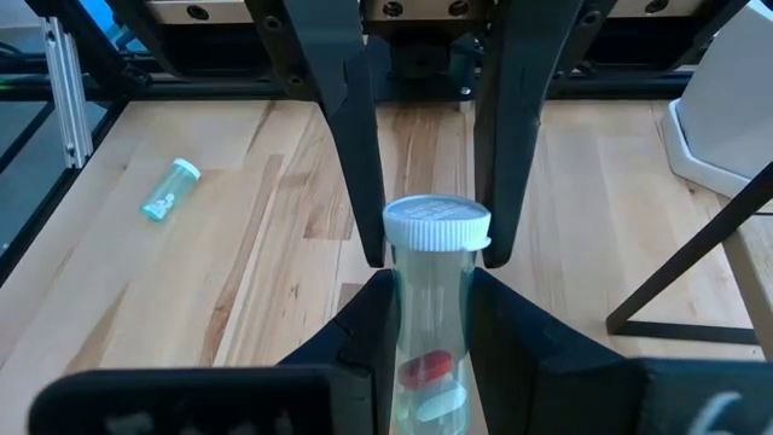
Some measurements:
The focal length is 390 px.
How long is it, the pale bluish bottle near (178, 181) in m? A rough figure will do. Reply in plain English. 0.06 meters or so.
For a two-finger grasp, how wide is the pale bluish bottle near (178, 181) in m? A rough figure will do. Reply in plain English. Around 0.03 meters across.
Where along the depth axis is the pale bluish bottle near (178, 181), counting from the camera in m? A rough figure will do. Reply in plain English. It's about 0.38 meters away.
